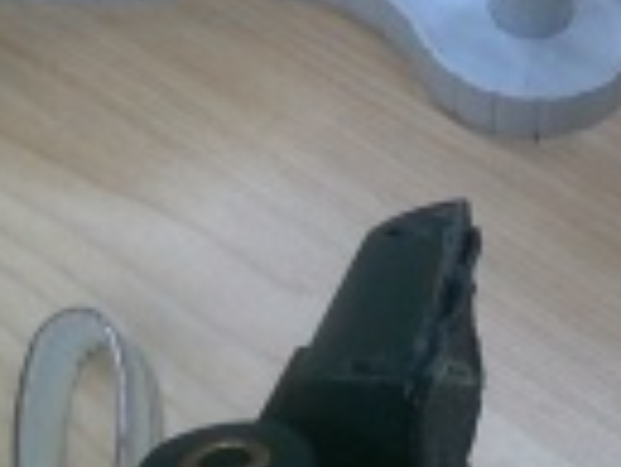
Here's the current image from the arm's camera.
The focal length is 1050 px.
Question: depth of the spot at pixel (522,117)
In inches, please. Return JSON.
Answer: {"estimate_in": 9.2}

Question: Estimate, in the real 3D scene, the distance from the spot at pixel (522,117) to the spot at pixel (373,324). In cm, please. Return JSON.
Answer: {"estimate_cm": 16.1}

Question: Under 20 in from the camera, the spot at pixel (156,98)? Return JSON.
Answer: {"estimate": true}

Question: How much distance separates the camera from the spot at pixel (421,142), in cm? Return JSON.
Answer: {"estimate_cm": 24.2}

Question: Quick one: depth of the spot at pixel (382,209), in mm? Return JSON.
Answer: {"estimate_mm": 236}

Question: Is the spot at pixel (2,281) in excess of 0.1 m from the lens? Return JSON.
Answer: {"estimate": true}

